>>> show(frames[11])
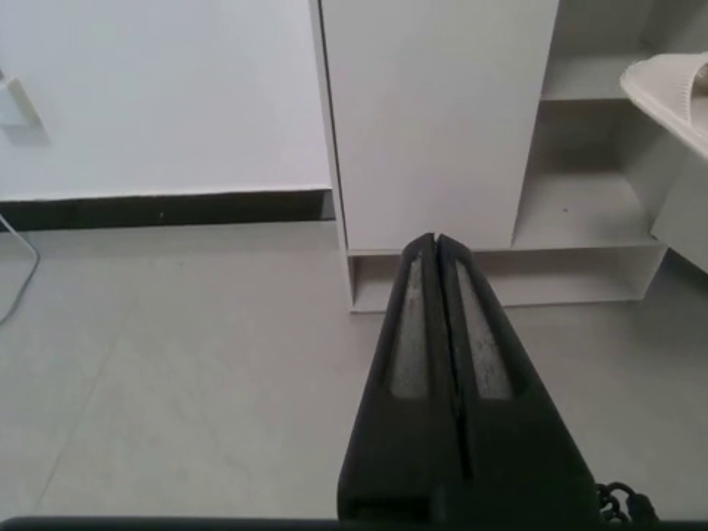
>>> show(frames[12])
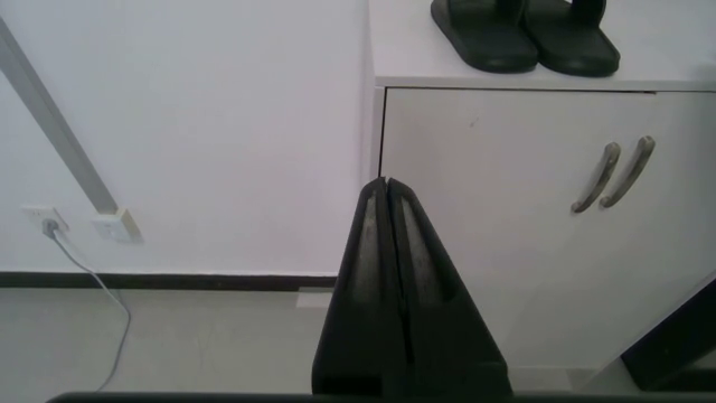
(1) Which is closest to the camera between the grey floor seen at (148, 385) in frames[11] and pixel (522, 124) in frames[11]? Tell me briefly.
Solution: Pixel (522, 124) in frames[11] is in front.
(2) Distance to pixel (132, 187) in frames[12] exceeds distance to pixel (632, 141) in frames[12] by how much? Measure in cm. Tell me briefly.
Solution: Roughly 37.2 centimeters farther from the camera.
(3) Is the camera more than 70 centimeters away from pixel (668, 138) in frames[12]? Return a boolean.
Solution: false
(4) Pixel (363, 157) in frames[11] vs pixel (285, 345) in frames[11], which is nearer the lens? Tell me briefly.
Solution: Pixel (363, 157) in frames[11], it seems.
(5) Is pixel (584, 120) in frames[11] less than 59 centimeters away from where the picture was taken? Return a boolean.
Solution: false
